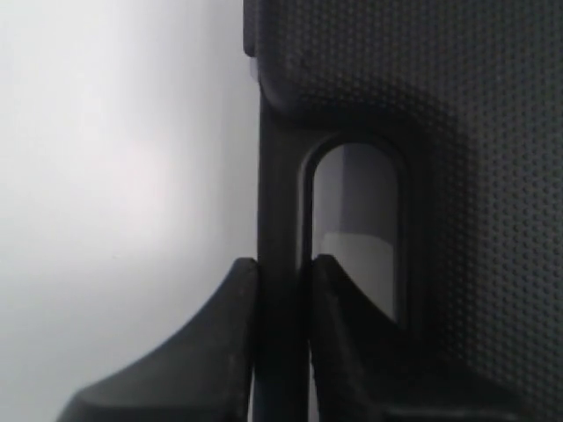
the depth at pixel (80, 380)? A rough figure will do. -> 165 mm
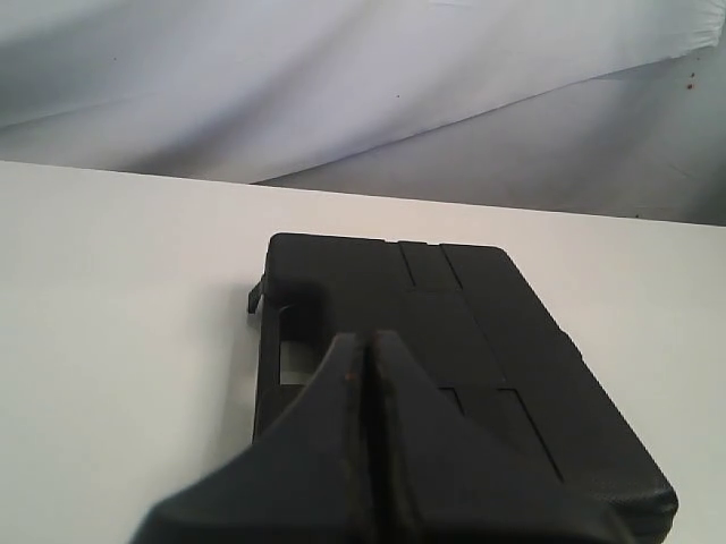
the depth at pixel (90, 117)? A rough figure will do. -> 909 mm
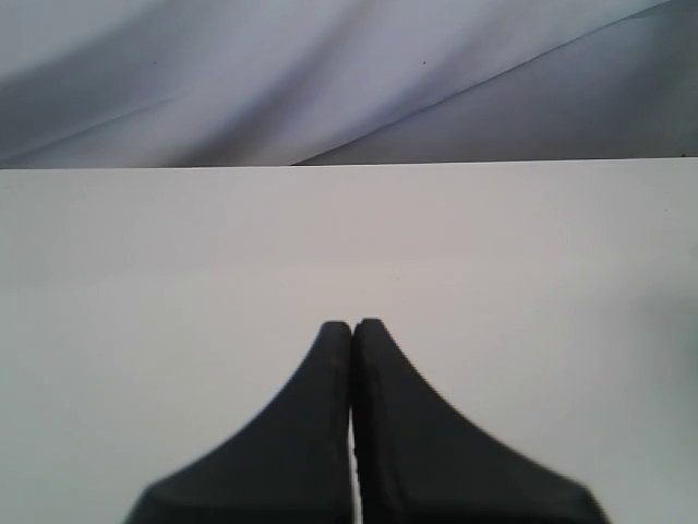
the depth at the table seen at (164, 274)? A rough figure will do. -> 487 mm
